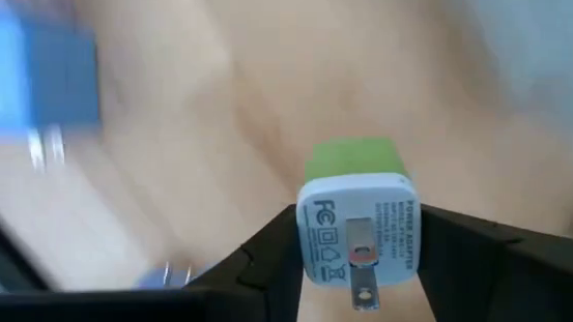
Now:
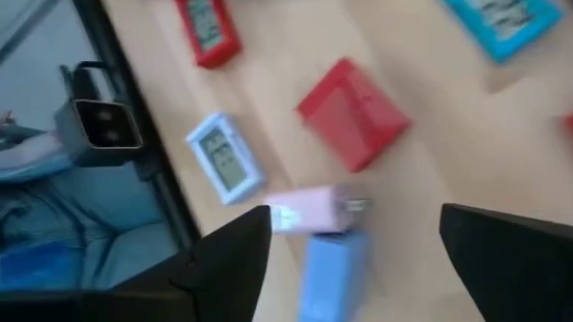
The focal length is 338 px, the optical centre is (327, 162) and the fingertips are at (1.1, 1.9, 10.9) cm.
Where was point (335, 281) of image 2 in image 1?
[18, 76]
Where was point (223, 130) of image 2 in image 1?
out of view
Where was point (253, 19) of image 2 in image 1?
out of view
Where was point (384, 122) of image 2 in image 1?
out of view
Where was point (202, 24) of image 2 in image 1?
out of view
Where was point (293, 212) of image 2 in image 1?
out of view
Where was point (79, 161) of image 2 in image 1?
out of view
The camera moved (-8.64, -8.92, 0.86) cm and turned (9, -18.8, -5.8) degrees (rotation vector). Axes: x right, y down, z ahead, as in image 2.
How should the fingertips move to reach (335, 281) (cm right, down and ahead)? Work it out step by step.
Same point in image 1: (18, 76)
Lens distortion: small
Without the rotation = (18, 76) rotated by (-9, 18.8, 5.8) degrees = (189, 123)
Disparity in y = 123 - 281 = -158 px
Pixels from centre = 123 - 162 = -39 px
Depth = (focal length * move down - pixels from centre * move ahead) / disparity = (338 * (-8.92) - (-39) * 0.86) / (-158) = (-3014.96 - (-33.54)) / (-158) = -2981.42 / (-158) = 18.9 cm
Right of the camera = (x - centre x) * depth / focal length = (335 - 327) * 18.9 / 338 = 0.4 cm
Down from the camera = (y - centre y) * depth / focal length = (281 - 162) * 18.9 / 338 = 6.7 cm
From the fingertips = (right, down, depth) - fingertips = (0.4, 6.7, 18.9) - (1.1, 1.9, 10.9) = (-0.7, 4.8, 8.0) cm
If I closed now, would that point be between the fingertips? no
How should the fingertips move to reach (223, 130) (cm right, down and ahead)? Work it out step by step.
Same point in image 1: out of view, so can't triangulate
Estimated depth ~ 24.9 cm
Right of the camera = (x - centre x) * depth / focal length = (223 - 327) * 24.9 / 338 = -7.7 cm
Down from the camera = (y - centre y) * depth / focal length = (130 - 162) * 24.9 / 338 = -2.4 cm
From the fingertips = (right, down, depth) - fingertips = (-7.7, -2.4, 24.9) - (1.1, 1.9, 10.9) = (-8.8, -4.3, 14.0) cm
If I closed now, would that point be between the fingertips? no
